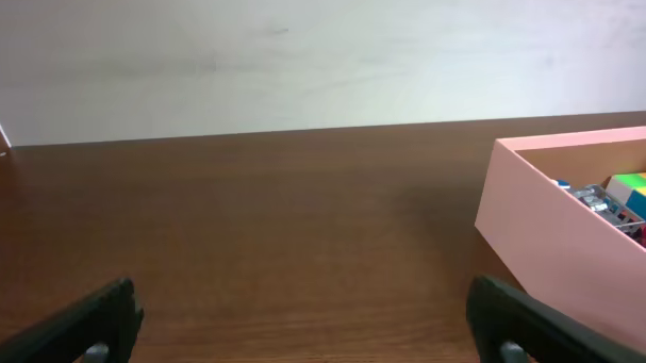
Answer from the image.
Forward distance along the tool axis, fingertips to the multicolour cube @ (x=626, y=187)? Use meters. Round it. Tell me briefly.
Answer: 0.23 meters in the pointing direction.
In the direction the gripper is pointing, how far off is the box @ (x=576, y=262)? Use meters. Round it. Tell me briefly.
Answer: Around 0.12 meters forward.
In order to align with the multicolour cube @ (x=626, y=187), should the arm translate left or right? Tell me briefly.
Answer: My answer: right.
Which way is the box @ (x=576, y=262) from the gripper, left or right? Tell me briefly.
Answer: My answer: right.
